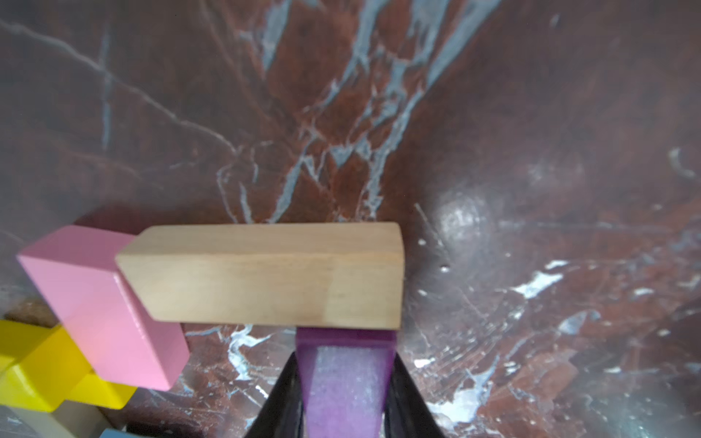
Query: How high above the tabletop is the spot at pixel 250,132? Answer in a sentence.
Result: Its height is 0.0 centimeters.
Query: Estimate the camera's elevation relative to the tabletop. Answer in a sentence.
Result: It's 6.0 centimeters up.
